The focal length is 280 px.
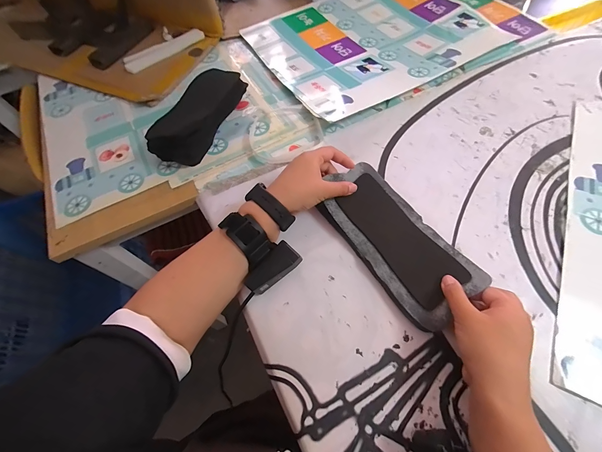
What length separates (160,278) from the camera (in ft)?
1.080

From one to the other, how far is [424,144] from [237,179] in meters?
0.306

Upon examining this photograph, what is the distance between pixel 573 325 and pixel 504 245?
108 mm

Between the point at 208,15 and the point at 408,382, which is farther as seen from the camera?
the point at 208,15

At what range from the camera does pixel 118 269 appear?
51.7 centimetres

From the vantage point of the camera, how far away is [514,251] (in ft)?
1.202

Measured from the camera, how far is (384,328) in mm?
330

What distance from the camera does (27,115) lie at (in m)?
0.585

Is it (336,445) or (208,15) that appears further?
(208,15)

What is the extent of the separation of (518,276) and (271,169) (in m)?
0.368

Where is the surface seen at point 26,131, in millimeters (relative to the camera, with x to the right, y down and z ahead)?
(-551, -190, 565)

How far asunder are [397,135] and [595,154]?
290 mm

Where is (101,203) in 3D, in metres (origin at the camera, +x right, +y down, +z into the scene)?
(-0.315, -0.035, 0.446)

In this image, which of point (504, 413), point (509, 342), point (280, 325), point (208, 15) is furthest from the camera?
point (208, 15)

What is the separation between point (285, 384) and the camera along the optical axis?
31.0 cm

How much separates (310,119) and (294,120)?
3.1 cm

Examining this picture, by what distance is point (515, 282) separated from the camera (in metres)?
0.346

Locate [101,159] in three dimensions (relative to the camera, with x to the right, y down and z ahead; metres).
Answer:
(-0.348, -0.116, 0.493)

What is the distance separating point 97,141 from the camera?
1.674 feet

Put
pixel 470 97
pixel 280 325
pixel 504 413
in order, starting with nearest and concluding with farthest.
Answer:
pixel 504 413, pixel 280 325, pixel 470 97

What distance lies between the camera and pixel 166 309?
0.310 m

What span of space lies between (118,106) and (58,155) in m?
0.144
